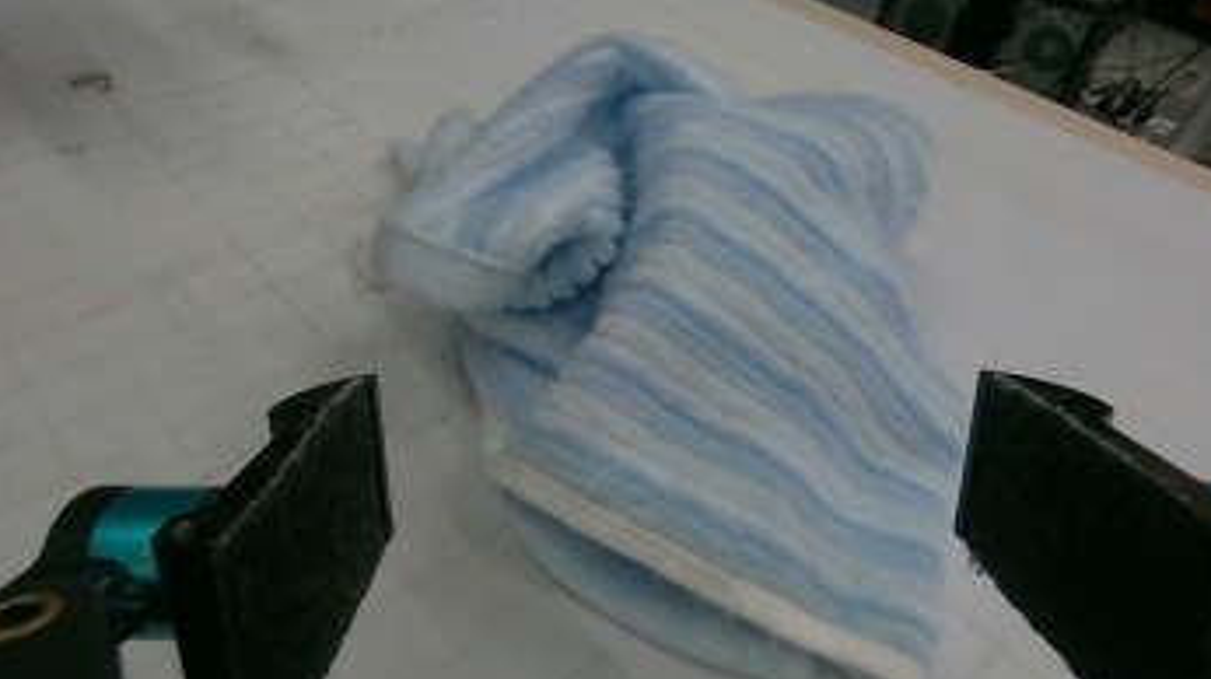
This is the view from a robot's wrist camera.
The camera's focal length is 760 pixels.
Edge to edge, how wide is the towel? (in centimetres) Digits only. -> 13.1
